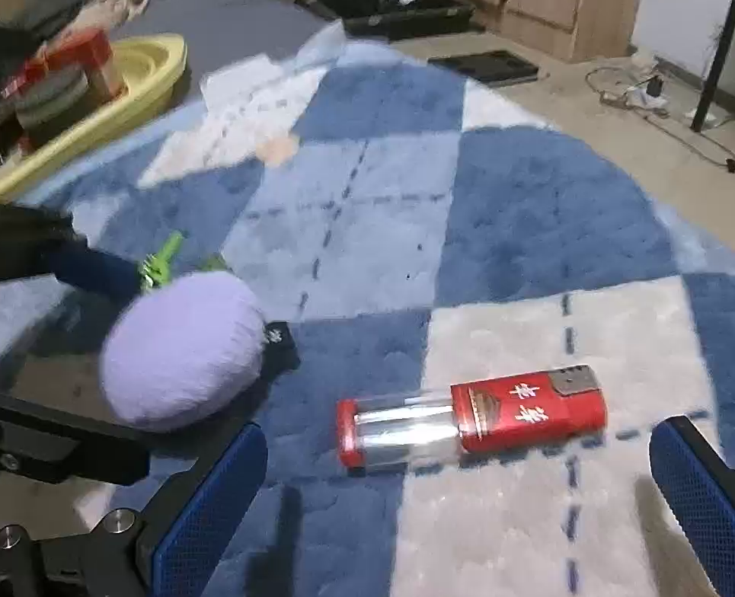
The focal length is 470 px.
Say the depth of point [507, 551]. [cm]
The camera is 11.1 cm from point [507, 551].
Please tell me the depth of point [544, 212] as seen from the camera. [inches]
7.5 in, roughly.
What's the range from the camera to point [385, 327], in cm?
I'd estimate 16.5 cm.
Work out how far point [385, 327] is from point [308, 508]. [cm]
It's about 6.8 cm.
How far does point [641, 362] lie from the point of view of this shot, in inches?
5.4 in from the camera.
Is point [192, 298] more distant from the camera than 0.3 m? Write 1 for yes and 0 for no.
0
